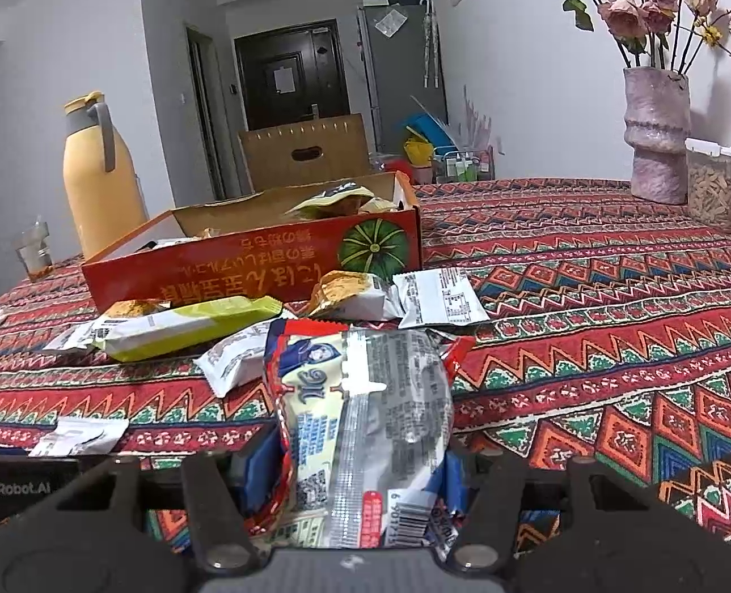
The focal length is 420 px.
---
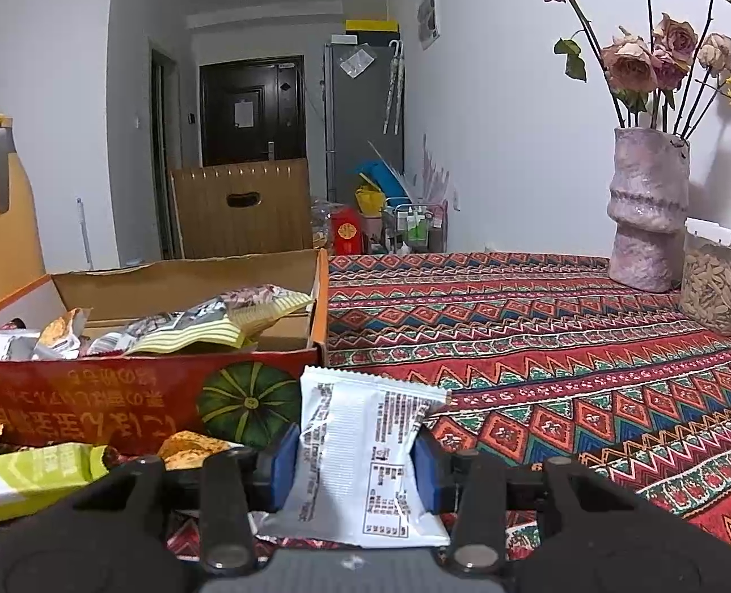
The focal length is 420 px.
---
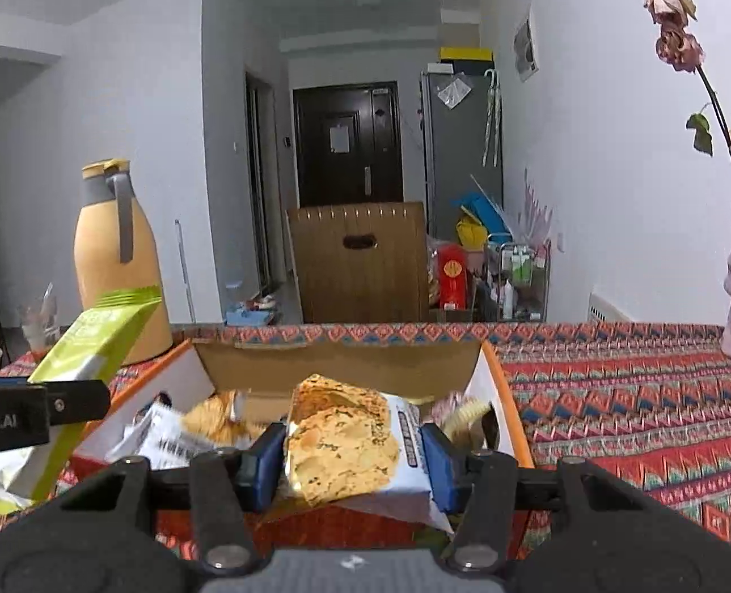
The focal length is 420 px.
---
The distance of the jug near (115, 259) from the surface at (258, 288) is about 3136 millimeters.
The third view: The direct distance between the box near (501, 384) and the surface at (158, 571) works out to 309 millimeters.
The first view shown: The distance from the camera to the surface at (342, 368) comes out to 144 millimeters.
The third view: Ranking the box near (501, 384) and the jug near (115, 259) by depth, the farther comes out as the jug.
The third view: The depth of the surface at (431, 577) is 48 millimeters.
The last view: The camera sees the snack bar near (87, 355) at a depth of 171 millimeters.
